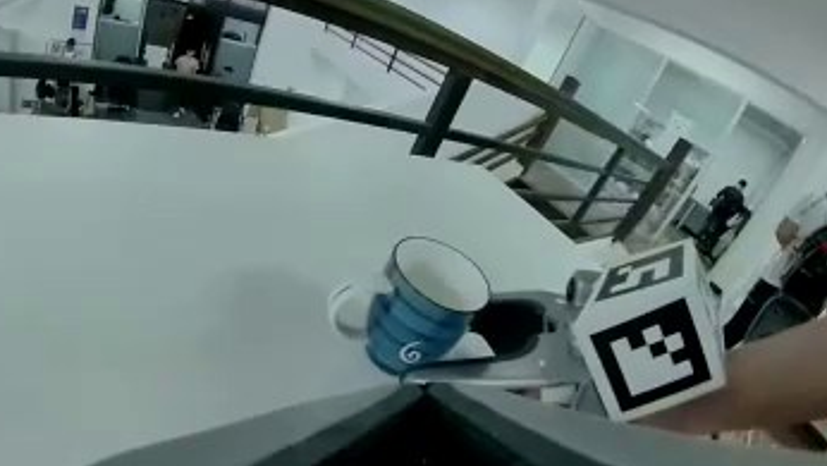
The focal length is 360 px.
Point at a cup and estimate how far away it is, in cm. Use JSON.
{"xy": [412, 311], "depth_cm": 23.6}
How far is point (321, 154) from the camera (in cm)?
56.8
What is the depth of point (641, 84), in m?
4.54
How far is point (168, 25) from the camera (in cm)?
502.4
